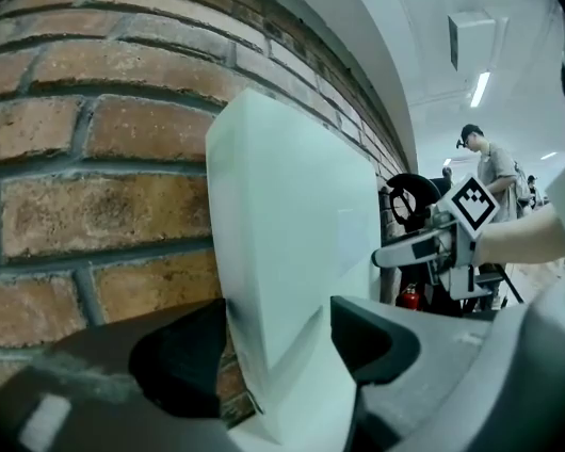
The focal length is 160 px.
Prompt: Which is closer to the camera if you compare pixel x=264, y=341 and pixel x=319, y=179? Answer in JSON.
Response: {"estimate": "pixel x=264, y=341"}

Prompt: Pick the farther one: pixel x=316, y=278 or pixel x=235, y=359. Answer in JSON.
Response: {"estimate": "pixel x=235, y=359"}

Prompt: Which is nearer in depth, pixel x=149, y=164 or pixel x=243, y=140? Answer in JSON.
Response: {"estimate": "pixel x=243, y=140"}

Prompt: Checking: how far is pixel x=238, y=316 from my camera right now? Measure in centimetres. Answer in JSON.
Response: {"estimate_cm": 8.3}

